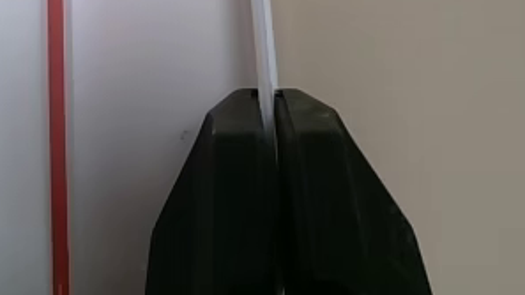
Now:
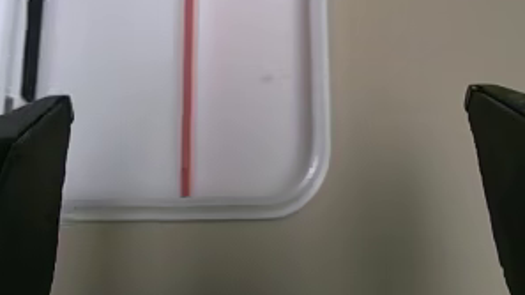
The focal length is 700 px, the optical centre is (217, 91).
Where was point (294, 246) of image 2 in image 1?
out of view
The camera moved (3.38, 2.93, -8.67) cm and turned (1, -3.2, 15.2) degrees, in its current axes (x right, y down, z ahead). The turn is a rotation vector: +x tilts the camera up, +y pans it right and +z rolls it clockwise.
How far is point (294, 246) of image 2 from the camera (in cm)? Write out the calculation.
Same point in image 1: out of view, so can't triangulate
Depth by eye ≈ 18.2 cm
